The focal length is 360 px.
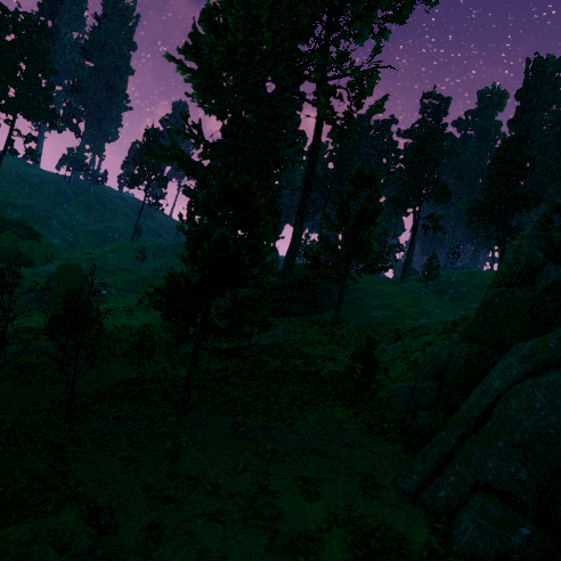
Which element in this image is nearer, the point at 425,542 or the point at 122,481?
the point at 425,542

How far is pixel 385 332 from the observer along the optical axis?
36.8m

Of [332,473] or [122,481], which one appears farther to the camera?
[332,473]

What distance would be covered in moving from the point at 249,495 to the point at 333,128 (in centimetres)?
3994

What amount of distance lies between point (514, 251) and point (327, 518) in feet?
53.6

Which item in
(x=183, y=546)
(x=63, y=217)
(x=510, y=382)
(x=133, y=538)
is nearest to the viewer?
(x=183, y=546)

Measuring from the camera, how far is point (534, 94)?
7599 centimetres

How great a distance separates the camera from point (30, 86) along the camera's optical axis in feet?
210

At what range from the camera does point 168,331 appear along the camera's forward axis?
3724 cm

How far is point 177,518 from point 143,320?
31.9m

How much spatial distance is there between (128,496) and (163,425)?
4120 mm

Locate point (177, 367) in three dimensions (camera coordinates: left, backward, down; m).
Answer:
(7.70, -26.35, 6.54)

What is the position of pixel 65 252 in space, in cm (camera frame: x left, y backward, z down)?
(4133, -6853, -522)

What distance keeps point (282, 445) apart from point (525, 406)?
352 inches

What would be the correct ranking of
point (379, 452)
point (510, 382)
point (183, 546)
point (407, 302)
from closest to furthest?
point (183, 546)
point (510, 382)
point (379, 452)
point (407, 302)

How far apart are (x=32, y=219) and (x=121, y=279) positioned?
125 ft

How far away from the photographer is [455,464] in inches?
480

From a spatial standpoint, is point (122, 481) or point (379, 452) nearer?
point (122, 481)

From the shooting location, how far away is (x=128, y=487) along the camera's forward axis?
11967 millimetres

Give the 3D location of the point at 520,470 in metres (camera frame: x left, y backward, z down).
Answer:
(-7.36, -11.21, 5.87)

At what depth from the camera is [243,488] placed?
11721 millimetres

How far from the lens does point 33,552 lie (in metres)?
8.60

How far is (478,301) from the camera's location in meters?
58.9
